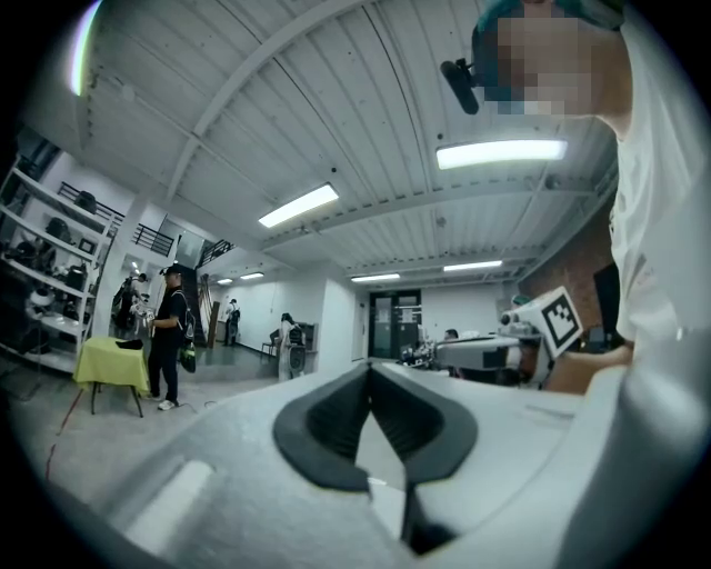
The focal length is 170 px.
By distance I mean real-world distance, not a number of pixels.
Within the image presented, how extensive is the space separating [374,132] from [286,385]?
6.803 ft

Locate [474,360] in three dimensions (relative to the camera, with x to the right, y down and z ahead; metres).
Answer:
(0.133, 0.089, 0.161)

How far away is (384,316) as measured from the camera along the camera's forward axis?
413.8 centimetres

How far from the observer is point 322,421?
0.197 feet

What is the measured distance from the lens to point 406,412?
6.8 cm

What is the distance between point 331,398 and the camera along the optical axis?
0.068 meters

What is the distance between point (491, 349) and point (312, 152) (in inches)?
88.08

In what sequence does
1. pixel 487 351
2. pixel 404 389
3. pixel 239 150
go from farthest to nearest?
pixel 239 150 → pixel 487 351 → pixel 404 389

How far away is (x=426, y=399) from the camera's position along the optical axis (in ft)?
0.202

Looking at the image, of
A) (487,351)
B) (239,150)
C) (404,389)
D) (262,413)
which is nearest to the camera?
(262,413)

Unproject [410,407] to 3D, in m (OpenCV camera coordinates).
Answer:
(0.024, 0.058, 0.067)

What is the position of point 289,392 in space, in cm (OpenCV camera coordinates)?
(-3.2, 5.0, 6.6)

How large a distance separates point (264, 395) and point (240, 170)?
273.5cm

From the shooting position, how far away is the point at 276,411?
0.053m

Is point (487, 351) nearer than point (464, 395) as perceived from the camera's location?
No

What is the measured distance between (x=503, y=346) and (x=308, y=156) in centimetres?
228.1

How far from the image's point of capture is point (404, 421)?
68 millimetres

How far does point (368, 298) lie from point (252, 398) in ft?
14.170

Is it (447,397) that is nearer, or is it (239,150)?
(447,397)

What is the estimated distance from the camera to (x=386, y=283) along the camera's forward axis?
434.3 cm

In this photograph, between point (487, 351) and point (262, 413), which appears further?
point (487, 351)

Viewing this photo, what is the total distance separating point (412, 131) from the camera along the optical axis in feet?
4.311

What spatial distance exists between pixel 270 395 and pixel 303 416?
21mm
